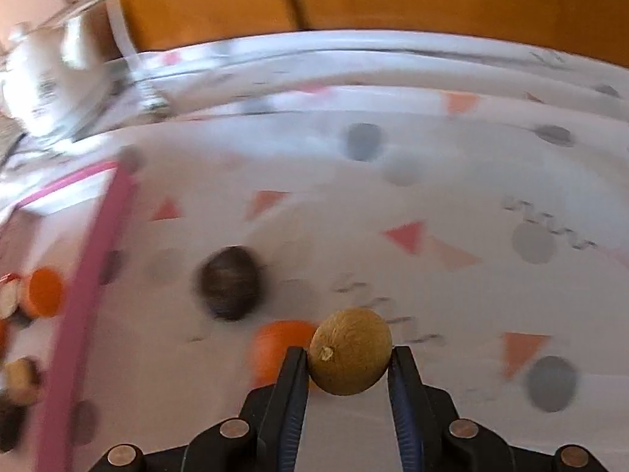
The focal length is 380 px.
If the robot picked up the small round tan-brown fruit at (351,351), which horizontal direction would it need to carry it to reach the dark round fruit at (229,283)? left
The gripper's maximum opening is 0.01 meters. Is the small round tan-brown fruit at (351,351) too wide to go between the fingers? True or false? true
To end up at the small round tan-brown fruit at (351,351), does the dark round fruit at (229,283) have to move farther from the camera or closer to it? closer
The dark round fruit at (229,283) doesn't move. Which way, right or left, does the pink-rimmed tray at (82,320) need to travel in the image to reach it? right
With respect to the camera, is the pink-rimmed tray at (82,320) moved farther or closer when it's brought to the small round tan-brown fruit at (351,351)? closer
